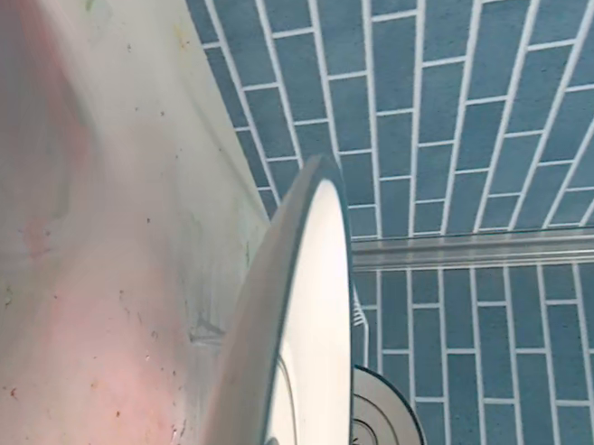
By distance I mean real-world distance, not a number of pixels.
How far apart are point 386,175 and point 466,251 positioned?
208 millimetres

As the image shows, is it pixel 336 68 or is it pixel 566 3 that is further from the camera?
pixel 336 68

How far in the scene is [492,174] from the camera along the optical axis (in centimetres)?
77.5

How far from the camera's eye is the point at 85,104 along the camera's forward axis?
302 mm

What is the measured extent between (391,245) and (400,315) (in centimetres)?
9.5

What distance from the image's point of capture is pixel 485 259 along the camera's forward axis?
909 mm

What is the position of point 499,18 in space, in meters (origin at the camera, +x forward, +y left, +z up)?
(0.561, -0.152, 0.147)

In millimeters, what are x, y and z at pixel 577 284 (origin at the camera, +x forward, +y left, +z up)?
(886, -351, -86)

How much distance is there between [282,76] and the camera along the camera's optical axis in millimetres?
610

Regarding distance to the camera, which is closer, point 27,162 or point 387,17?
point 27,162

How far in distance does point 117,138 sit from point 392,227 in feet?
1.961

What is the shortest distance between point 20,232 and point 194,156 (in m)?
0.256

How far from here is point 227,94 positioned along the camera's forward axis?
0.631m

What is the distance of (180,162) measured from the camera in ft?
1.463

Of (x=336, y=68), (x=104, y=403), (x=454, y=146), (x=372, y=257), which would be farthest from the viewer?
(x=372, y=257)

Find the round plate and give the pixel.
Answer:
(304, 358)

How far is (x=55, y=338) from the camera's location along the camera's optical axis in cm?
25.6

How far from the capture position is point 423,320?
0.889m
